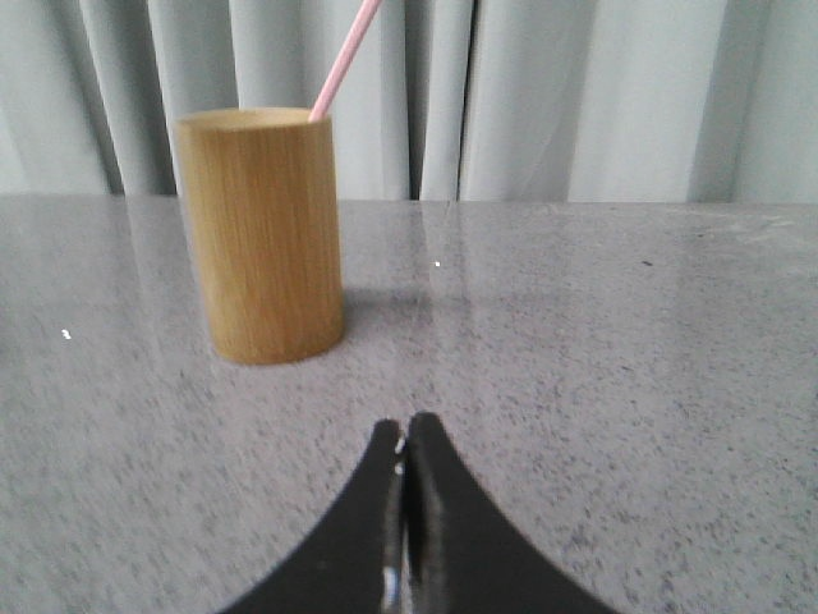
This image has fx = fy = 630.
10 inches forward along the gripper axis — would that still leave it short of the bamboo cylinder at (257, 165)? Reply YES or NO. NO
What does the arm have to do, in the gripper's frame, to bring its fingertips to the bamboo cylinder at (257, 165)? left: 3.0 inches, up: 0.8 inches and forward: 8.3 inches
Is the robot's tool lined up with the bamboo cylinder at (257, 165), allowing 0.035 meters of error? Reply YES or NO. NO
